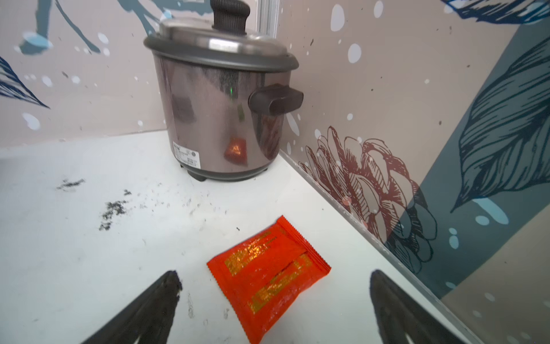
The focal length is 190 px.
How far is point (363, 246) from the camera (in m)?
0.253
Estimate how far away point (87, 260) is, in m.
0.197
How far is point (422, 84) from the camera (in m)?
0.216
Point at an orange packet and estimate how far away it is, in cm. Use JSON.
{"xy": [273, 265], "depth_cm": 20.3}
